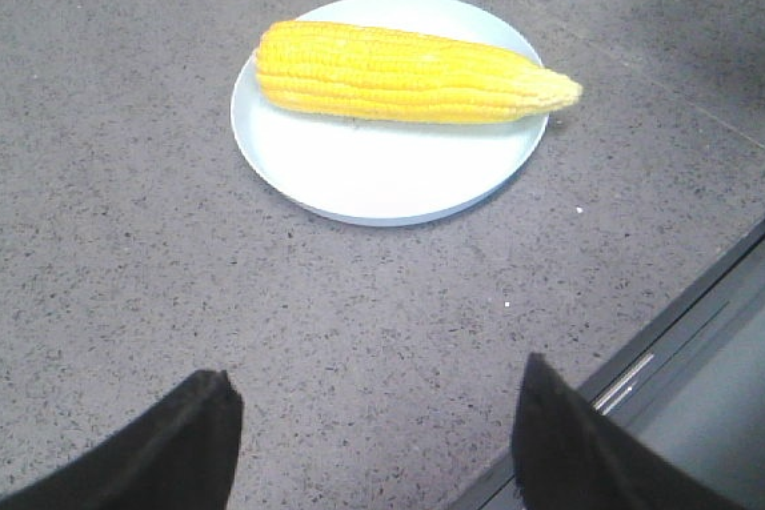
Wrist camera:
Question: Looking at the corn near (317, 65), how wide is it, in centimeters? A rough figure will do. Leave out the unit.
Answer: 5

